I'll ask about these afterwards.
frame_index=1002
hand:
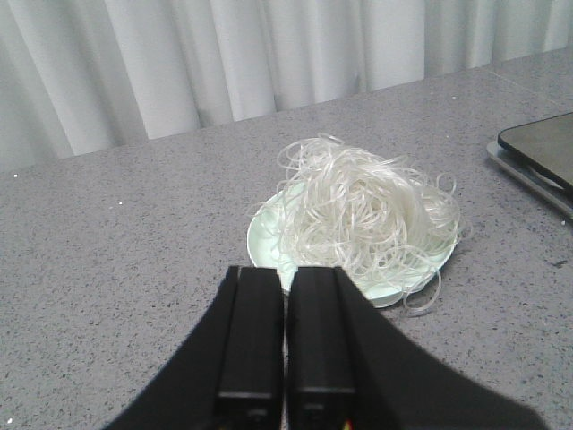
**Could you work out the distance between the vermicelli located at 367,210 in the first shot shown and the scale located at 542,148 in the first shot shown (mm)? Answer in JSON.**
{"answer_mm": 206}

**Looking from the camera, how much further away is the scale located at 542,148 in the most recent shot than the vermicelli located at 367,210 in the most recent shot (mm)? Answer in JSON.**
{"answer_mm": 86}

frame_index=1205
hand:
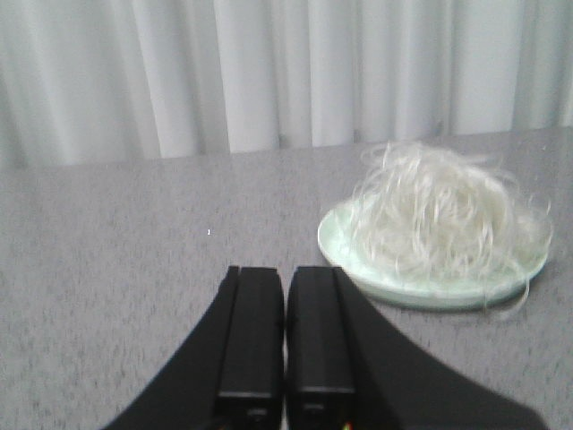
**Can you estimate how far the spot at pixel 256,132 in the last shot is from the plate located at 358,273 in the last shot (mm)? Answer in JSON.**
{"answer_mm": 414}

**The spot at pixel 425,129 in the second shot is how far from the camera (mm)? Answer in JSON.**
{"answer_mm": 719}

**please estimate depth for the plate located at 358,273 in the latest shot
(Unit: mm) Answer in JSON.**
{"answer_mm": 346}

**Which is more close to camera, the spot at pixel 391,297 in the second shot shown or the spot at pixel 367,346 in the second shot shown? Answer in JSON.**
{"answer": "spot at pixel 367,346 in the second shot shown"}

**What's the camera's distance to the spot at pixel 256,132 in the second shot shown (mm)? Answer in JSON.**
{"answer_mm": 712}

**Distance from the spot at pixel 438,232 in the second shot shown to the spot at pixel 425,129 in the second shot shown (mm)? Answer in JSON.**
{"answer_mm": 440}

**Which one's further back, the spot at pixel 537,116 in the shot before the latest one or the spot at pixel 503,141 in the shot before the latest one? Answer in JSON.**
{"answer": "spot at pixel 537,116 in the shot before the latest one"}

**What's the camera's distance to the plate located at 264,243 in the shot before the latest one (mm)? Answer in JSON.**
{"answer_mm": 409}

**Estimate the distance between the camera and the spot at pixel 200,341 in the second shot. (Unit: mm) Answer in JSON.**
{"answer_mm": 81}

